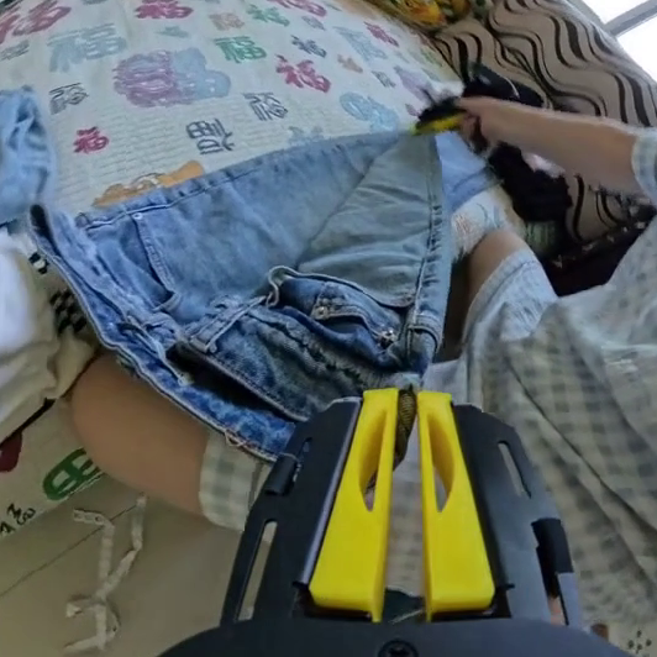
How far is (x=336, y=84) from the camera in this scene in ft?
2.100

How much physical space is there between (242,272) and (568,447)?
0.369 metres

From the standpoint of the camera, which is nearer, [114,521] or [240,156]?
[240,156]

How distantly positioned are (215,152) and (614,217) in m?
1.195

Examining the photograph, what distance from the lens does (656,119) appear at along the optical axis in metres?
0.672

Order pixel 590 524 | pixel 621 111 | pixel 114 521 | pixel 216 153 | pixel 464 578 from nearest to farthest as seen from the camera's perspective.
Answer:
pixel 464 578
pixel 590 524
pixel 216 153
pixel 114 521
pixel 621 111

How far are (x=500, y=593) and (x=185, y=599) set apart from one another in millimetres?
811

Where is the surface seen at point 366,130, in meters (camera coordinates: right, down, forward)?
(0.055, -0.384, 0.621)

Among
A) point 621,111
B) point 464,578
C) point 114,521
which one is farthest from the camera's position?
point 621,111

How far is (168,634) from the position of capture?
1.704ft

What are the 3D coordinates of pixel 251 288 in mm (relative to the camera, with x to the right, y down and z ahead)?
(-88, -46, 396)

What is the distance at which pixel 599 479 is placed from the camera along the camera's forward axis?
0.599 feet

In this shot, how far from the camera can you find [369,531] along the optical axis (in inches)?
2.66

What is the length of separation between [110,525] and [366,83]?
1.084 meters

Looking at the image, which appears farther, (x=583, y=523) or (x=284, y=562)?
(x=583, y=523)

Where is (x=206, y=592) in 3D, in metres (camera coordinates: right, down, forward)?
(-0.295, 0.540, 0.595)

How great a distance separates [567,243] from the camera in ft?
3.195

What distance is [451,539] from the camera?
62mm

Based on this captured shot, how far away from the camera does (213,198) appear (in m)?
0.407

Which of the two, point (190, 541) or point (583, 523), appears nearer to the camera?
point (583, 523)

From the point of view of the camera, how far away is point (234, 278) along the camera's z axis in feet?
1.280

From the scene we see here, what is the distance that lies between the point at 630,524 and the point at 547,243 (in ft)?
3.208

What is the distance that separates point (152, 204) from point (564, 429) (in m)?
0.449
